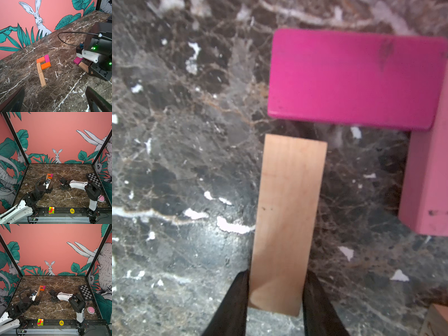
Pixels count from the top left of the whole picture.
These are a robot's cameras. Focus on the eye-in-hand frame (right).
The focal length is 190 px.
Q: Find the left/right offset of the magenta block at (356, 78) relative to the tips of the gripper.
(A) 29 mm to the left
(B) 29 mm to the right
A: (B)
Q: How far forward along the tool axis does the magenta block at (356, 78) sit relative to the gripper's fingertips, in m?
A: 0.012 m
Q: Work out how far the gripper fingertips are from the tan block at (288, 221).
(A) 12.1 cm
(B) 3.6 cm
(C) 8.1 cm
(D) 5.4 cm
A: (B)
